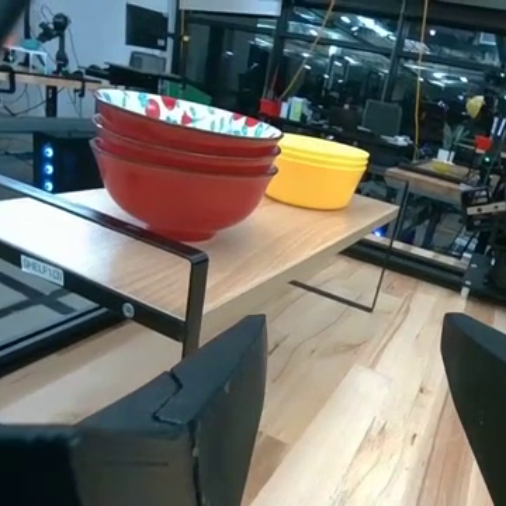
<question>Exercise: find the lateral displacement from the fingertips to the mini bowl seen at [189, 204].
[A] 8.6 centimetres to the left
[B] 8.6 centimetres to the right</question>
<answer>A</answer>
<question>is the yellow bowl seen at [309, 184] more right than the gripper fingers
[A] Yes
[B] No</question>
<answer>B</answer>
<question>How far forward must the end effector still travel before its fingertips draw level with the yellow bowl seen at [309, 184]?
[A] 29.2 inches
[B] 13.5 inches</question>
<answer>B</answer>
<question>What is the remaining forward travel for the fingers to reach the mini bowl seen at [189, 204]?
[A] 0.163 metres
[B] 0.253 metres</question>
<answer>A</answer>
